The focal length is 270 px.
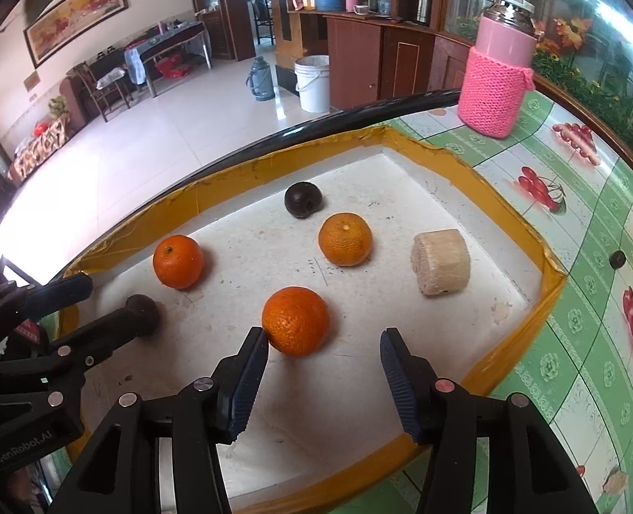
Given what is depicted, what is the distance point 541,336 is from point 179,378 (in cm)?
23.5

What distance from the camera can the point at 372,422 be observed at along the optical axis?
0.115 metres

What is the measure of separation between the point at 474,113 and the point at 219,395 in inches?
13.35

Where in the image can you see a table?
(171, 46)

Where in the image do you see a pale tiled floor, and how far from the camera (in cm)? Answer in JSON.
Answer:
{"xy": [158, 139], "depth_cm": 169.9}

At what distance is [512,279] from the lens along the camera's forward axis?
0.145 meters

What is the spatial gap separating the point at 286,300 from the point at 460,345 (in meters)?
0.102

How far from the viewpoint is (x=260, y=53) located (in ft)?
9.003

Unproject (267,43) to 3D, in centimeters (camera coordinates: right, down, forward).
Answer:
(-74.9, -324.1, 305.6)

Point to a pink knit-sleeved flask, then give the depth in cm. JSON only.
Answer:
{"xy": [495, 82], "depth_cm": 18.7}

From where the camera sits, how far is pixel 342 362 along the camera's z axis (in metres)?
0.134

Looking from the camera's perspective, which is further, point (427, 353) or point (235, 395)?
point (427, 353)

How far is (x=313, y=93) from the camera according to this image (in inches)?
59.98

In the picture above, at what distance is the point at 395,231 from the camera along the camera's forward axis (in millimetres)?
177

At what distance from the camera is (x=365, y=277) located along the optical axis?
6.32 inches

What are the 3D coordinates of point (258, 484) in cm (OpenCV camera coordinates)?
(-3.1, 11.7, 9.9)

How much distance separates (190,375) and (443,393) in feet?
0.435

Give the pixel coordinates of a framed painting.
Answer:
(75, 15)

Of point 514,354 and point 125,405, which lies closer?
point 125,405

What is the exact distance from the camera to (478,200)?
0.151 m

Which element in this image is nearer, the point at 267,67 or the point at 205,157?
the point at 205,157
